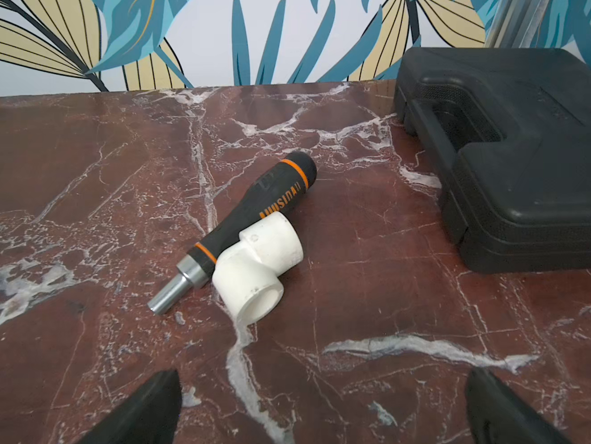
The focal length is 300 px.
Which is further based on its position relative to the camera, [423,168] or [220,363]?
[423,168]

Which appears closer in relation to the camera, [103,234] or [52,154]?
[103,234]

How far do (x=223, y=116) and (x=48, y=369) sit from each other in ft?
0.849

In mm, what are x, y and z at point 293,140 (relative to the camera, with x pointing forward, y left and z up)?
(321, 1, 81)

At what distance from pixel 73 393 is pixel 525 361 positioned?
10.39 inches

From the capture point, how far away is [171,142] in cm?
32.4

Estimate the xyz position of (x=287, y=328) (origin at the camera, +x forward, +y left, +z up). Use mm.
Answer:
(197, 4, -63)

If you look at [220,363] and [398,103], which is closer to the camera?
[220,363]

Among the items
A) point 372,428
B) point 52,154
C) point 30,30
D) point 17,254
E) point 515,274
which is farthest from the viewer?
point 30,30

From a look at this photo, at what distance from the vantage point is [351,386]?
0.569ft

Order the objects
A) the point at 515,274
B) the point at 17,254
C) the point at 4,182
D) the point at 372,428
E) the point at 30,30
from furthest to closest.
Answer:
the point at 30,30 → the point at 4,182 → the point at 17,254 → the point at 515,274 → the point at 372,428

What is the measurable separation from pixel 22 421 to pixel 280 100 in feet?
1.095

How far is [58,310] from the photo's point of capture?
8.42 inches

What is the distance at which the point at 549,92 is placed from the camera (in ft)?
0.793

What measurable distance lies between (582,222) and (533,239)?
0.028 metres

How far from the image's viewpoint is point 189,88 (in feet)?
1.384

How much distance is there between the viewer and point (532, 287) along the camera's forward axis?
203 millimetres

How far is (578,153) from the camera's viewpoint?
19.1 cm

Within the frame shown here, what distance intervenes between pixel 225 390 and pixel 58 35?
425 millimetres

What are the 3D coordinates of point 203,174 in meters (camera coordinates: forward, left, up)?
(0.292, 0.085, 0.042)

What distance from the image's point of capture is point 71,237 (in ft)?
0.826

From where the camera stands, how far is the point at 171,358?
0.623 feet

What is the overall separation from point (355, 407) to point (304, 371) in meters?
0.034
